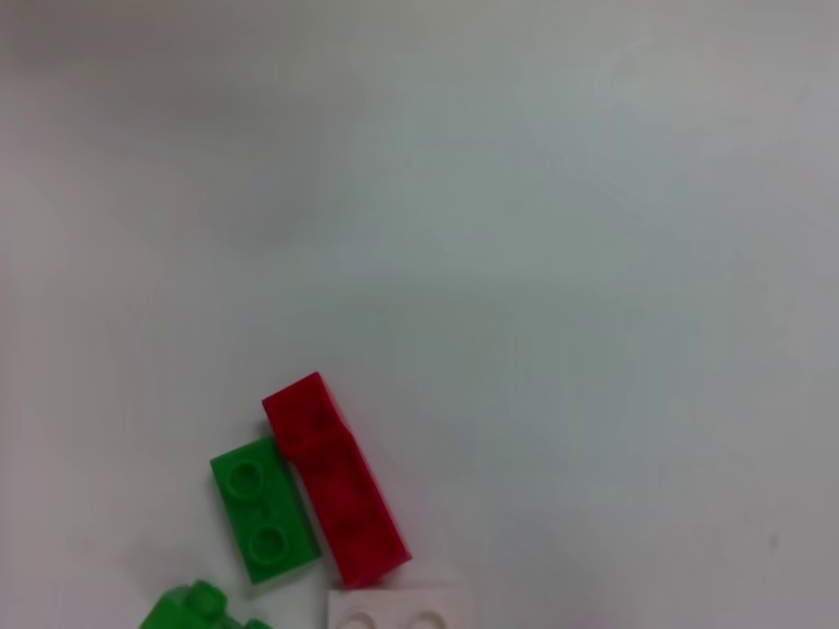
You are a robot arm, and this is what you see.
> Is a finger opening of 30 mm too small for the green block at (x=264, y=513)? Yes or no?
No
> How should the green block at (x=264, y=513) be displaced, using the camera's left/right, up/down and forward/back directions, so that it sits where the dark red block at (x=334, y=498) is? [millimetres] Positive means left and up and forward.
(-16, 3, 1)
